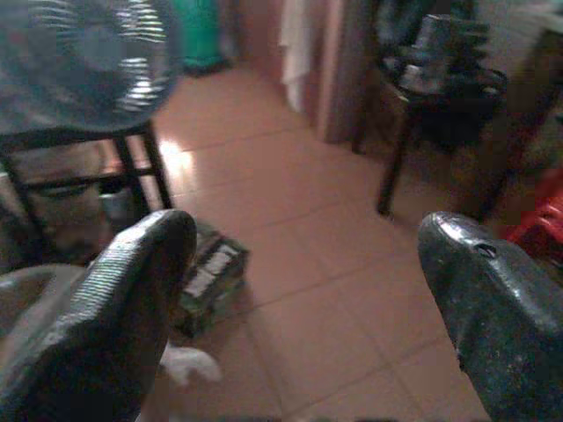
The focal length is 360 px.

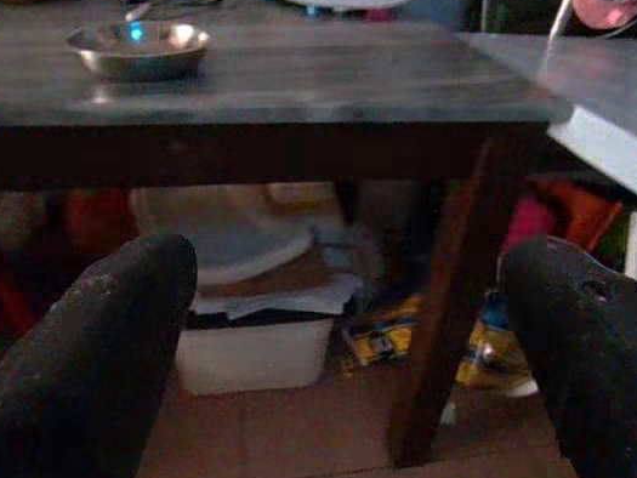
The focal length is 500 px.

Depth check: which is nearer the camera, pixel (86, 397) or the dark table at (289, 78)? Pixel (86, 397)
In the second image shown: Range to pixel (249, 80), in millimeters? Approximately 466 millimetres
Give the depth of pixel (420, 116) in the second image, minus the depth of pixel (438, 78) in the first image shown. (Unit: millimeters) -542 millimetres
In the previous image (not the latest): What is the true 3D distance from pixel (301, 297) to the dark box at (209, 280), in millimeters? Approximately 265 millimetres
